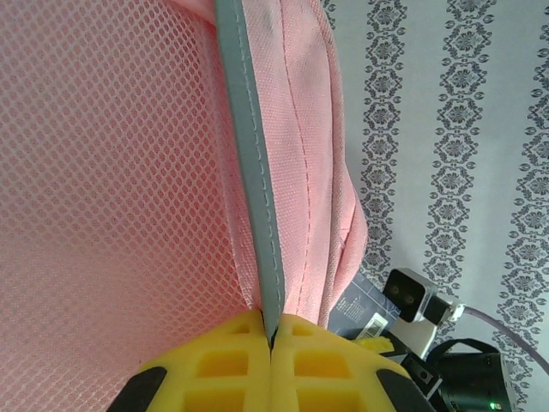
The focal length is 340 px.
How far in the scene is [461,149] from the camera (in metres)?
0.606

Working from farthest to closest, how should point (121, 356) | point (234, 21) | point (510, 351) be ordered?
point (510, 351), point (121, 356), point (234, 21)

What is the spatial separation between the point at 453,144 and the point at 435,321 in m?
0.410

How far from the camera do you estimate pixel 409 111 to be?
632 mm

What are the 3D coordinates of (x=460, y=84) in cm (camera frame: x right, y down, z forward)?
(33.4, -21.7, 58.4)

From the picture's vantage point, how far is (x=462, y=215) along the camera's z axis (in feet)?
2.059

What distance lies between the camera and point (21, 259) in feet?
0.294

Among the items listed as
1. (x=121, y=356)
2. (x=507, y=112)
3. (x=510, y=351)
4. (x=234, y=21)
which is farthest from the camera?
(x=510, y=351)

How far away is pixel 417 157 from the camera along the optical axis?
64.4 cm

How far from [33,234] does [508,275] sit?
73.7 centimetres

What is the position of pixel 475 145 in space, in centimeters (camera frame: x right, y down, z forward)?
(36.7, -11.2, 59.3)

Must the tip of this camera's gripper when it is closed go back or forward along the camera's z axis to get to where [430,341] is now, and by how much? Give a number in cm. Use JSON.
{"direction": "forward", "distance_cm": 22.1}

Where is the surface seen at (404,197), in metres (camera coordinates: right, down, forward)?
(0.271, -0.022, 0.672)

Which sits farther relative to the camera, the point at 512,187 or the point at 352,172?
the point at 352,172

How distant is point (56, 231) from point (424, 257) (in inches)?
27.58

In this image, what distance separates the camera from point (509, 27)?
53.5 centimetres

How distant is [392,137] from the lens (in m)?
0.658

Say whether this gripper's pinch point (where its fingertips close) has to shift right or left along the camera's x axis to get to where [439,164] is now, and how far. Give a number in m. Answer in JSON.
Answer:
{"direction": "right", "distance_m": 0.319}

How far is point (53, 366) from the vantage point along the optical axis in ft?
0.306

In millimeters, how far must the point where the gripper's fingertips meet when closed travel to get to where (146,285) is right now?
40

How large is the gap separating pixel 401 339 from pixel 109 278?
296 millimetres

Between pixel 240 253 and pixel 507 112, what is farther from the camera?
pixel 507 112

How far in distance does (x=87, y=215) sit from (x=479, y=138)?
0.662m

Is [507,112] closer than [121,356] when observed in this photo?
No

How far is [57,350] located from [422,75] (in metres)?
0.678

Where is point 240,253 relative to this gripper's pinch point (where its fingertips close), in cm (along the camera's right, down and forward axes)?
(-0.9, -2.1, 0.8)

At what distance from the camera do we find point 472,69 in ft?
1.874
